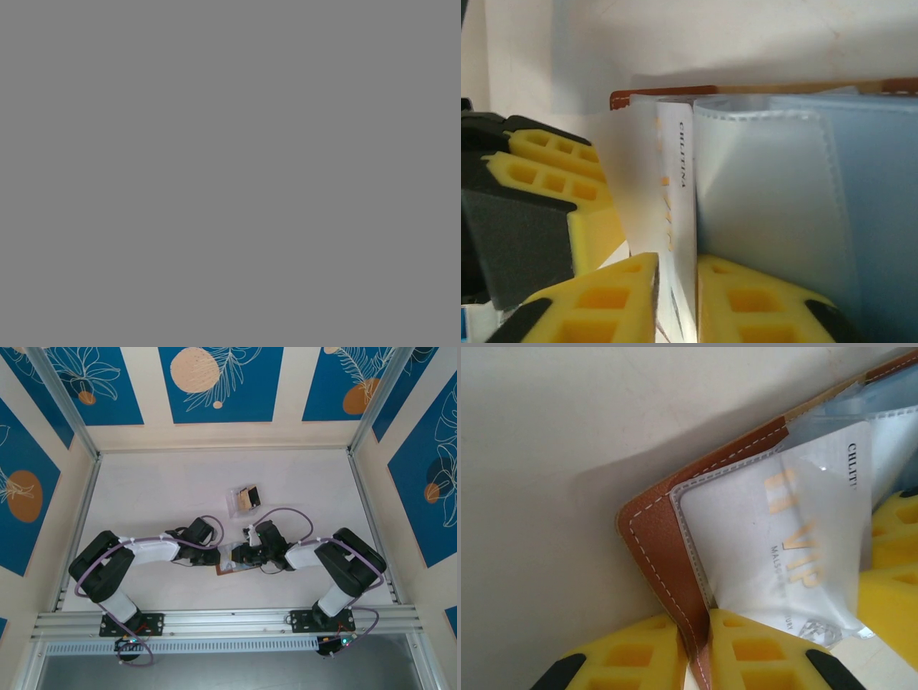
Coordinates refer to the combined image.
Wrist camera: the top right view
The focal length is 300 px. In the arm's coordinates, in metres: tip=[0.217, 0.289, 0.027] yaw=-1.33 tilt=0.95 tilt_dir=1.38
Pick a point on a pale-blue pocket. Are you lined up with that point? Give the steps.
Pale-blue pocket: at (773, 206)
Where the gripper would land if it went straight down: (680, 266)
Gap right in the image ≈ 0.029 m
Gap up in the image ≈ 0.024 m
Image right, in the arm's axes = (cos(yaw), sin(yaw)) = (cos(-1.33), sin(-1.33)) = (0.238, -0.971)
Image up, in the arm's axes = (-sin(yaw), cos(yaw)) = (0.971, 0.238)
Move = gap right × image right + gap up × image up = 0.029 × (0.238, -0.971) + 0.024 × (0.971, 0.238) = (0.030, -0.022) m
Target = tip + move = (0.217, 0.289) + (0.030, -0.022) = (0.247, 0.267) m
Length of the move = √(0.030² + (-0.022)²) = 0.037 m
Lined up (within 0.02 m)? 0.037 ≥ 0.02, so no
